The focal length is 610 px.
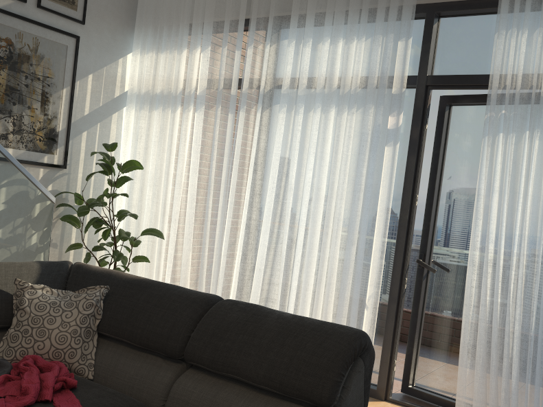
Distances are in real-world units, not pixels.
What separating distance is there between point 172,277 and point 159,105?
1328 millimetres

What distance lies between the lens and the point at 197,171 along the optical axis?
14.7ft

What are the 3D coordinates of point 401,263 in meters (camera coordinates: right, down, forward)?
(0.81, 0.38, 3.83)

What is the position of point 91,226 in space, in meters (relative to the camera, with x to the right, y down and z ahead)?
(-1.44, 0.19, 4.81)

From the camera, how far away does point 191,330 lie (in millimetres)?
2365

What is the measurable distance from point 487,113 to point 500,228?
26.2 inches

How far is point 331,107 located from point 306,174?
0.46m

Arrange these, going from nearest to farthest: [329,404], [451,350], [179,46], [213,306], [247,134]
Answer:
1. [329,404]
2. [213,306]
3. [451,350]
4. [247,134]
5. [179,46]

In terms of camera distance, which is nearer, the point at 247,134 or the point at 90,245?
the point at 247,134

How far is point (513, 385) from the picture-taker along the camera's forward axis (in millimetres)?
3052

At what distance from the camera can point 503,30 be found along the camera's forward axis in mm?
3335

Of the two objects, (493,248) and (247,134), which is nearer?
(493,248)

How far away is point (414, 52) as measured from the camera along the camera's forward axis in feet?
13.0

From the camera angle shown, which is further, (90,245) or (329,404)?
(90,245)

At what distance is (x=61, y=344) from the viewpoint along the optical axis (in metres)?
2.41

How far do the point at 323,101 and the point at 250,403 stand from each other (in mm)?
2350

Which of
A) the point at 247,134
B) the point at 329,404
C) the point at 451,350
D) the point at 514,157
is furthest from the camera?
the point at 247,134

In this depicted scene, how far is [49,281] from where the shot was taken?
8.99ft

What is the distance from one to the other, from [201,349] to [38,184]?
1346mm

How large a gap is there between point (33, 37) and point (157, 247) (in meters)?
1.75

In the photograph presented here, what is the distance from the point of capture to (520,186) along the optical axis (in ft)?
10.9

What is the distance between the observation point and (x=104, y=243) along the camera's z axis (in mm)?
4651

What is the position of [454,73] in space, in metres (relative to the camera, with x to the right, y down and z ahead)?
(1.12, -0.79, 3.80)
